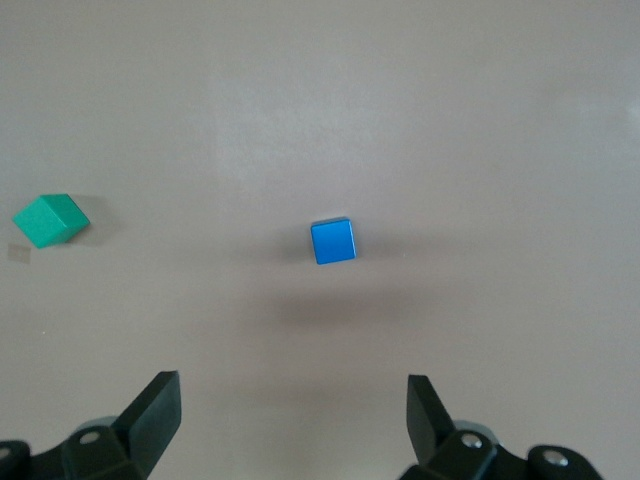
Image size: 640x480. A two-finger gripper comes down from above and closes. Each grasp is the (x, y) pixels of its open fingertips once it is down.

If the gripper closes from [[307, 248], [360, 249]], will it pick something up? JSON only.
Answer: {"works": true}

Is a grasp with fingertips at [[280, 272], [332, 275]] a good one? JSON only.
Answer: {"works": false, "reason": "misses"}

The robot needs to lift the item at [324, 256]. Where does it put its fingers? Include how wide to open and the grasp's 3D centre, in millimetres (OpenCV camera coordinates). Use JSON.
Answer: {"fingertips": [[305, 243], [359, 234]], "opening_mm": 71, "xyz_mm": [13, -4, 508]}

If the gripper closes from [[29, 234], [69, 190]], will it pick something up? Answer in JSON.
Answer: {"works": true}

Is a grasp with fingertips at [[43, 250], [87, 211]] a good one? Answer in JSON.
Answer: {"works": true}

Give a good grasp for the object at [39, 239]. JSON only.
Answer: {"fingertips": [[51, 191], [76, 238]]}

